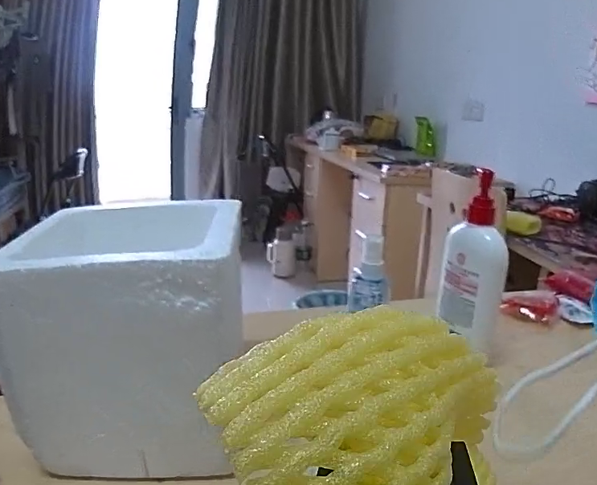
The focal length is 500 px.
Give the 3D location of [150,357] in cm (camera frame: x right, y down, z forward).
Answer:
(-9.3, 6.7, 29.1)

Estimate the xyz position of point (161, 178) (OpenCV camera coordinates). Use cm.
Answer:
(-107.9, -52.1, 378.9)

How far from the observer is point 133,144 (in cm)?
366.0

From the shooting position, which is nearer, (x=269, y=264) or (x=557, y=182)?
(x=557, y=182)

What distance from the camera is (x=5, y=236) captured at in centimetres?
289.2

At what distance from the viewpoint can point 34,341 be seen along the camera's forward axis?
0.281m

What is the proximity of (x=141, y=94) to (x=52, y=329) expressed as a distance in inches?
144.24

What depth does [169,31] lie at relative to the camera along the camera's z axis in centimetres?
349.0

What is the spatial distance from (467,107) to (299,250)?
126.2 cm

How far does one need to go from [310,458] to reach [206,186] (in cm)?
368.7

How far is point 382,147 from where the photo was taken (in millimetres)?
2720

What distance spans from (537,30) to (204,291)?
1898 mm

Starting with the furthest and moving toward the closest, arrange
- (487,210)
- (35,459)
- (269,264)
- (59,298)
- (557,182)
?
(269,264) > (557,182) > (487,210) > (35,459) > (59,298)

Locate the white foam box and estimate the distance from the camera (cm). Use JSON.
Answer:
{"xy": [117, 333], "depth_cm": 28.4}

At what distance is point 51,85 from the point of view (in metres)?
3.181

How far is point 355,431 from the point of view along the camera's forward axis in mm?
87

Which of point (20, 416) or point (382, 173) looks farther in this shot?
point (382, 173)

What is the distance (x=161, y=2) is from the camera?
340.8cm

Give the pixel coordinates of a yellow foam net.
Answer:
(366, 438)
